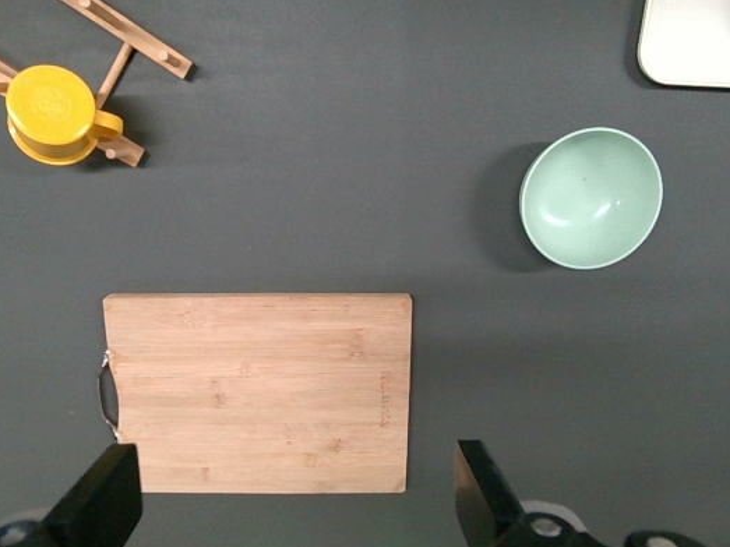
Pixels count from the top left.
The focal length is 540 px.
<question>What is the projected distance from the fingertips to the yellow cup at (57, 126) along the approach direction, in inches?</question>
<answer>11.7 in</answer>
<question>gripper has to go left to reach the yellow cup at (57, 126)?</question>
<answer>yes</answer>
